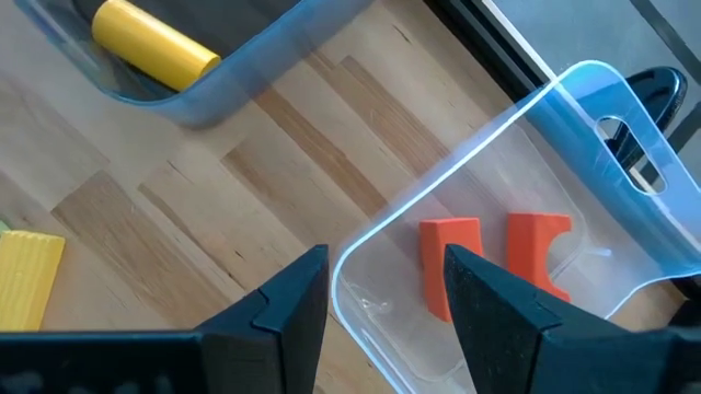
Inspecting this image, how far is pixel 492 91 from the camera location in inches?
10.60

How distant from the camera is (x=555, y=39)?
11.33 inches

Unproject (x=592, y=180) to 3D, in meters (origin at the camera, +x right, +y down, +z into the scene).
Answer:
(0.181, -0.014, 0.270)

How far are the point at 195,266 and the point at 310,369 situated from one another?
0.17 m

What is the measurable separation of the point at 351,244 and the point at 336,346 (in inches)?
2.71

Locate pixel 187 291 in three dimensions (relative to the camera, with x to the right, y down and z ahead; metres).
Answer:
(-0.106, 0.059, 0.222)

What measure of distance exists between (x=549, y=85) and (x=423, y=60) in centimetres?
10.6

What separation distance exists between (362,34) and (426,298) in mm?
190

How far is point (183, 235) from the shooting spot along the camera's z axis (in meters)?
0.22

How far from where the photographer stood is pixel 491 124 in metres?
0.27

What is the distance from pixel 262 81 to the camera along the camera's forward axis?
224 mm

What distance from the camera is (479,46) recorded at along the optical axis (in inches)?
10.26

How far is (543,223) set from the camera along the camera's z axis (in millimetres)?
233

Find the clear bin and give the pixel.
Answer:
[613,143]

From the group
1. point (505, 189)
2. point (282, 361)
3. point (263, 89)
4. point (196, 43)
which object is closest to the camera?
point (282, 361)

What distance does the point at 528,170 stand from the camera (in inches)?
10.61

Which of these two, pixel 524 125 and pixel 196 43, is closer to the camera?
pixel 196 43

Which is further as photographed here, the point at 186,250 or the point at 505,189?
the point at 505,189
